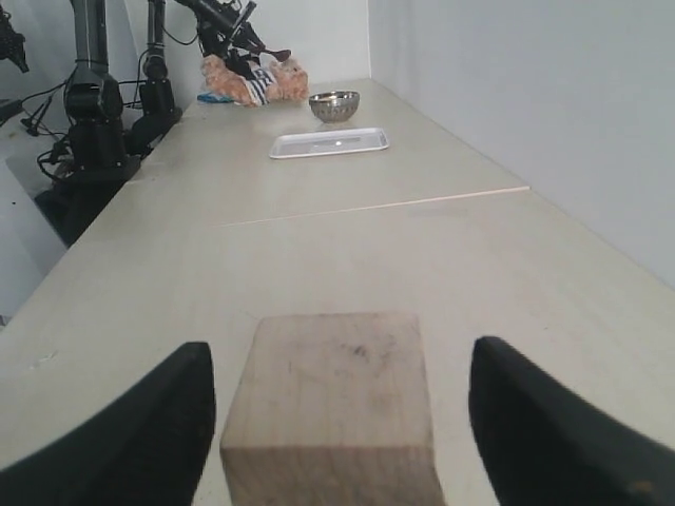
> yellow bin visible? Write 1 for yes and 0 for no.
0
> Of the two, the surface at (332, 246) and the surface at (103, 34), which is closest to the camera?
The surface at (332, 246)
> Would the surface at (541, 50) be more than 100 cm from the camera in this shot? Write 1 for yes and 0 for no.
0
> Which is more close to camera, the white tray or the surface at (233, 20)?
The white tray
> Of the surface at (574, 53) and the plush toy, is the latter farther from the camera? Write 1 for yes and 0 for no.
1
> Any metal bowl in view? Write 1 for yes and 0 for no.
1
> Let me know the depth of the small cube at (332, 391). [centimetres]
11.7 cm
